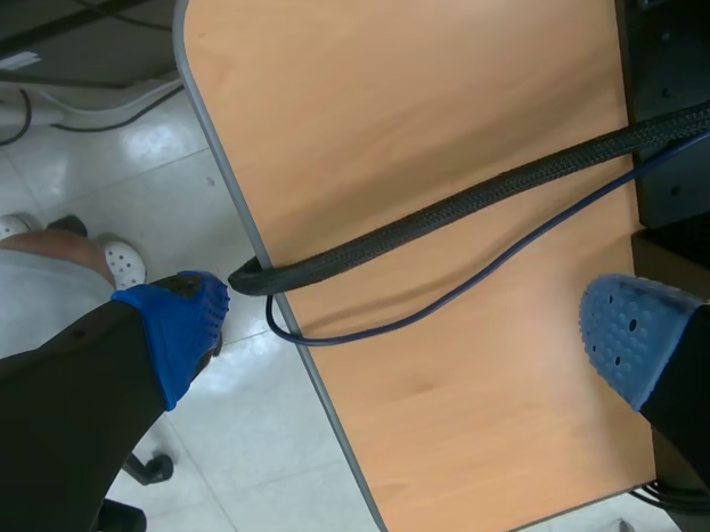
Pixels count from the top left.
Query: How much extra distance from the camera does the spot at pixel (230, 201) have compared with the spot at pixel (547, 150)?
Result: 713 mm
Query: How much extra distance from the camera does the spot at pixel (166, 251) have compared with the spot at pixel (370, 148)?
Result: 751 mm
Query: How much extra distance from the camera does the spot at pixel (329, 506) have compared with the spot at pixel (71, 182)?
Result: 336 mm
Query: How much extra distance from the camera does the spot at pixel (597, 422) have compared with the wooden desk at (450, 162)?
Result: 70 mm
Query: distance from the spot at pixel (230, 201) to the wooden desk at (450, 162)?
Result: 788 mm
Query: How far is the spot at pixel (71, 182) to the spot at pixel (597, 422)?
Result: 1055 mm
